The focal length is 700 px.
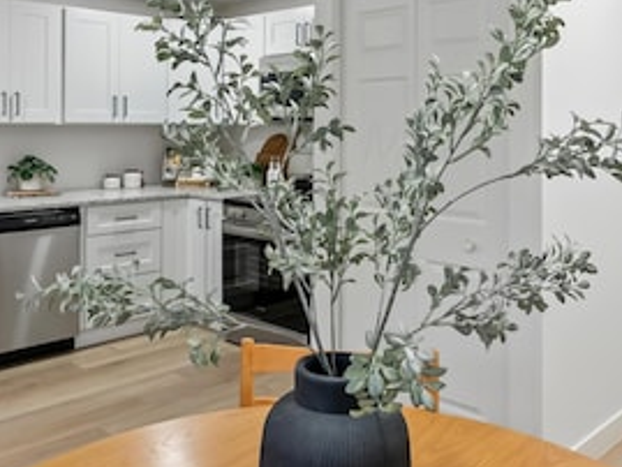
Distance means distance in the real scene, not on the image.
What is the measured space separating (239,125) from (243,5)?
4.72m

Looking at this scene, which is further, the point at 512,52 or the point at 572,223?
the point at 572,223

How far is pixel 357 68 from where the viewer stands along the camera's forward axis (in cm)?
326

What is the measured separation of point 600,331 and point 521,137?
1001 millimetres

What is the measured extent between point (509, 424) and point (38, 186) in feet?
11.2

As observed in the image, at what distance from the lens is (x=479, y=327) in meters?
0.85

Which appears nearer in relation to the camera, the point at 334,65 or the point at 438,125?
the point at 438,125

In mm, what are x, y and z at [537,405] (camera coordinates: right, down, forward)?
(877, 648, 2793)

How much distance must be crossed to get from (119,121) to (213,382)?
200 cm

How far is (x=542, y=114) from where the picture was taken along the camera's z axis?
2620mm

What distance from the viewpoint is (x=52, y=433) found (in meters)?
3.40

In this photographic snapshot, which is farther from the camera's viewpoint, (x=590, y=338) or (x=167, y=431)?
(x=590, y=338)

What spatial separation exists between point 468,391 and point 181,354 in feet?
6.61

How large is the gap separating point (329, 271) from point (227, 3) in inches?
197

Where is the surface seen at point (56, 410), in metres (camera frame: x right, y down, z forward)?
(-1.26, 0.85, 3.67)

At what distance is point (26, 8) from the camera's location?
4343mm

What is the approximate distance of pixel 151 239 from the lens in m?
4.85

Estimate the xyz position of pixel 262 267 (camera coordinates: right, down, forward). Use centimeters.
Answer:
(-30, 19, 452)

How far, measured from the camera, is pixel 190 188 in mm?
5130

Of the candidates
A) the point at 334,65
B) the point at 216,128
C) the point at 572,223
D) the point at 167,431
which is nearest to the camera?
the point at 216,128

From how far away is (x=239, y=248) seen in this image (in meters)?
4.65

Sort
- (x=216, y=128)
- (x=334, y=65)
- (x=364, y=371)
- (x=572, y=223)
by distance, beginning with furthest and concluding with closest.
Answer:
(x=334, y=65)
(x=572, y=223)
(x=216, y=128)
(x=364, y=371)

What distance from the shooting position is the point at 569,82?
2.73 meters
